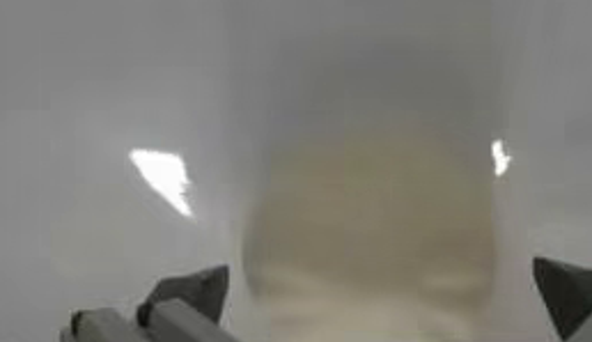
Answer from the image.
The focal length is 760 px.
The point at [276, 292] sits 25.7 cm from the camera.
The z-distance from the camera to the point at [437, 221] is 25.0 cm.
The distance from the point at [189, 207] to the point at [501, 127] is 10.4 cm.
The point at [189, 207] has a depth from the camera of 25.0 cm.
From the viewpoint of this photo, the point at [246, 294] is 25.7 cm away.
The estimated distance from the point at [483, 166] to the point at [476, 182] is 0.6 cm.
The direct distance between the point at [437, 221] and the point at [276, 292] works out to 5.8 cm.
